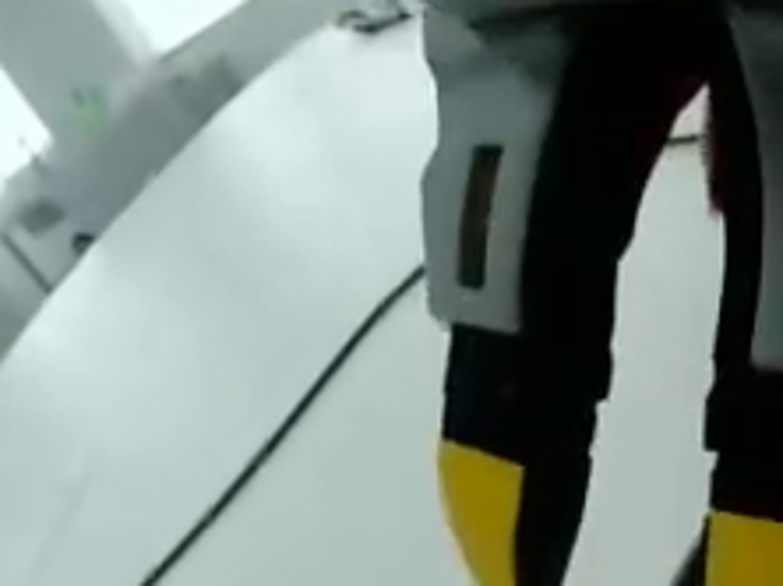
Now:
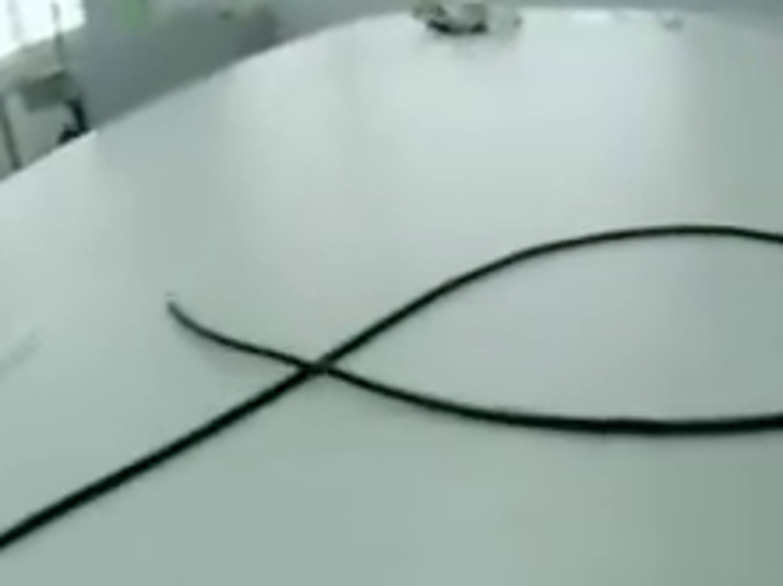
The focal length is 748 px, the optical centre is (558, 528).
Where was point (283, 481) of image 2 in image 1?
[305, 487]
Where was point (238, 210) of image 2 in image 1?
[233, 273]
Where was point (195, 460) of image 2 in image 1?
[244, 494]
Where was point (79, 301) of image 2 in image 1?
[132, 400]
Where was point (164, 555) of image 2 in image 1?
[236, 571]
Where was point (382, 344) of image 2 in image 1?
[371, 340]
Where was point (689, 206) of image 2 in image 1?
hidden
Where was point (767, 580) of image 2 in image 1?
[655, 445]
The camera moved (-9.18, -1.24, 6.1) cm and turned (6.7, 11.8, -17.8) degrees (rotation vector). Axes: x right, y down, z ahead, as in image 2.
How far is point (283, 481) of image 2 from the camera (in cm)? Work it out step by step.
Same point in image 1: (305, 487)
Lens distortion: too large to triangulate
Depth ~ 29.2 cm
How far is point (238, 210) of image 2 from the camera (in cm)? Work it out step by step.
Same point in image 1: (233, 273)
Lens distortion: too large to triangulate
Depth ~ 52.5 cm
